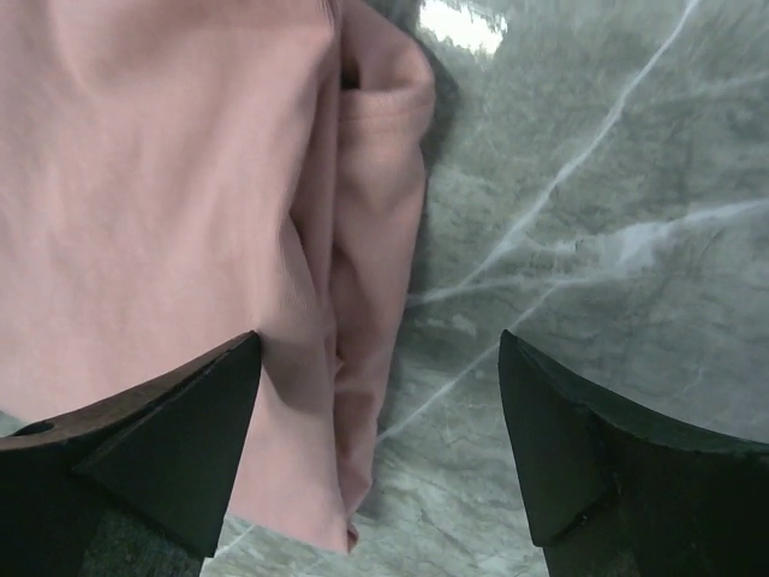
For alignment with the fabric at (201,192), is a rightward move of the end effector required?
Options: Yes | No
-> No
